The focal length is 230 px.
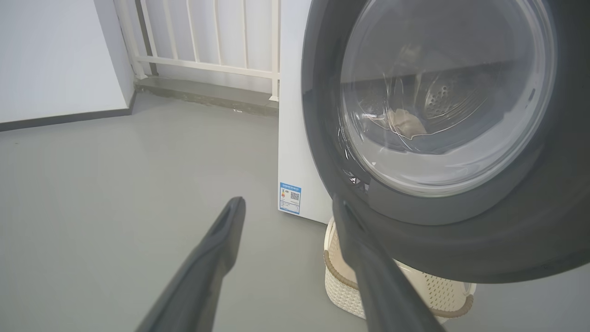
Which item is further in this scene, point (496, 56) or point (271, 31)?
point (271, 31)

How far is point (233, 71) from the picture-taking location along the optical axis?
1371mm

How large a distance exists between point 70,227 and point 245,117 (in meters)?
0.982

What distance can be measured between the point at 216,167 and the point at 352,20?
2.367 feet

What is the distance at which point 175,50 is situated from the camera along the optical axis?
1395mm

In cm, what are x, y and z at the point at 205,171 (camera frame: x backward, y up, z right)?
(-89.7, 2.3, -36.5)

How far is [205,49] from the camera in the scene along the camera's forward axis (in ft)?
4.425

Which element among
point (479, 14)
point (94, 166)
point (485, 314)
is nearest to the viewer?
point (479, 14)

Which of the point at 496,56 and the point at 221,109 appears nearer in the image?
the point at 496,56

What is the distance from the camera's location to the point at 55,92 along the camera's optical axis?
1040 millimetres

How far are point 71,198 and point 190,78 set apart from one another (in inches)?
45.21

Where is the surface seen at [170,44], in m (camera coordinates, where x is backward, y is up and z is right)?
(-1.392, 0.846, -0.805)

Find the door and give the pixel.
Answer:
(461, 239)

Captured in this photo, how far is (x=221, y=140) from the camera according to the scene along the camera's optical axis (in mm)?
1112

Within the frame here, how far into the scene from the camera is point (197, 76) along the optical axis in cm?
153.3

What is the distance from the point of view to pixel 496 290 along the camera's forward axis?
0.595 meters

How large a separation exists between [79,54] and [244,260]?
1.290 m

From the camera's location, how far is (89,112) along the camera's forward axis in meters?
1.145
